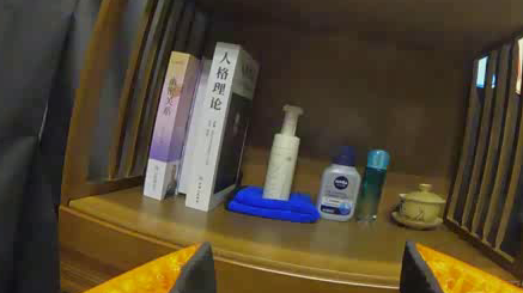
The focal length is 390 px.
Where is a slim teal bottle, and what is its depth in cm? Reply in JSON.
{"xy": [376, 166], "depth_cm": 62.0}
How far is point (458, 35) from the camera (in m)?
0.623
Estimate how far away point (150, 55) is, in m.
0.554
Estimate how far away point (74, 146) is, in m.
0.382
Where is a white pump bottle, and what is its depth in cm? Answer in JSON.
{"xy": [286, 142], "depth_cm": 62.2}
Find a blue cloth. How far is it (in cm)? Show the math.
Position in the image: (248, 202)
Edges: (232, 198), (317, 211)
Apparent span = √((317 - 232)² + (211 - 198)²) = 86 px
True span ≈ 12.7 cm
Depth = focal length · true span / apparent span = 390 · 12.7 / 86 = 57.6 cm
